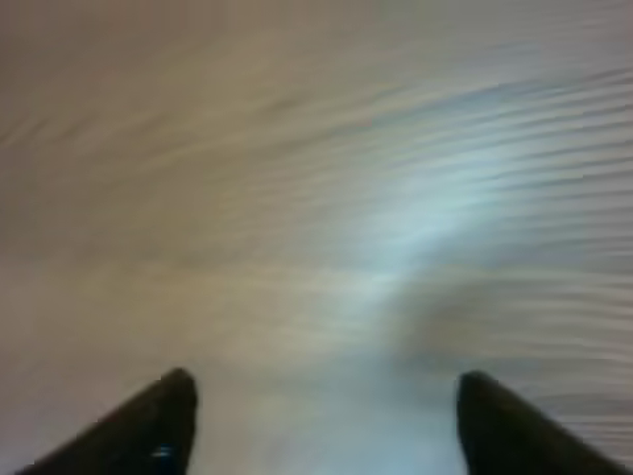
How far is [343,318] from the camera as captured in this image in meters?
0.289

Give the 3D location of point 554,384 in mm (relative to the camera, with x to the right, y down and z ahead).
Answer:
(143, 89, 253)

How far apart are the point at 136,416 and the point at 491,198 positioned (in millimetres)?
248

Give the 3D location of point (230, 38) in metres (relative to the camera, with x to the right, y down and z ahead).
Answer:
(-0.065, -0.149, 0.321)

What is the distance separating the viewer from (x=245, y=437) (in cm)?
30.4

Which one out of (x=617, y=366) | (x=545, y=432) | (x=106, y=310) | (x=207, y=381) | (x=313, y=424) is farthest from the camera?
(x=106, y=310)

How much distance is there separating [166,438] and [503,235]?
238 millimetres

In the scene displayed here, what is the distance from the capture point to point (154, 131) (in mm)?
335

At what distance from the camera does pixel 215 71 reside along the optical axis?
323 millimetres

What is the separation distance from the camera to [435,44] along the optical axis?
28.1cm

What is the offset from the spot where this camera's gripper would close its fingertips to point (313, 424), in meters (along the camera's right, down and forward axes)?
(-0.004, 0.093, 0.196)

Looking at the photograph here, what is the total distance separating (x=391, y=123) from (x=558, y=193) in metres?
0.114

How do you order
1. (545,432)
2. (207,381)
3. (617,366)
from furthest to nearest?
(207,381)
(617,366)
(545,432)

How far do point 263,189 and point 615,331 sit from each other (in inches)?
9.47

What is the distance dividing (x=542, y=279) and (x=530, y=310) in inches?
0.81

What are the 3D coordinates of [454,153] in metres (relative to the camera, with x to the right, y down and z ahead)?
(0.089, -0.054, 0.275)

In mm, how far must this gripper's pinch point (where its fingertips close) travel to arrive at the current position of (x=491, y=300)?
201

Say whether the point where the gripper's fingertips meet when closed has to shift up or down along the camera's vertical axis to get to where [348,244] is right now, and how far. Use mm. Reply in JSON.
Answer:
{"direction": "up", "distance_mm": 30}

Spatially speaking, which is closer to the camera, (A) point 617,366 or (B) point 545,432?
(B) point 545,432

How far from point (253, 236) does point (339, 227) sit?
0.063m

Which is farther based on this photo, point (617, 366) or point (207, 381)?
point (207, 381)

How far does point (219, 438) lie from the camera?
0.309 metres

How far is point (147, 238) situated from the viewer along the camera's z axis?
1.091ft

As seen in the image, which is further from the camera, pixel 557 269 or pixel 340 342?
pixel 340 342

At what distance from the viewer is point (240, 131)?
31.6 centimetres

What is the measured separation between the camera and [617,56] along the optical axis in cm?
25.2

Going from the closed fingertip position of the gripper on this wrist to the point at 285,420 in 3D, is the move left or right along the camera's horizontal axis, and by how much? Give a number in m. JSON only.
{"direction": "left", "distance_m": 0.023}
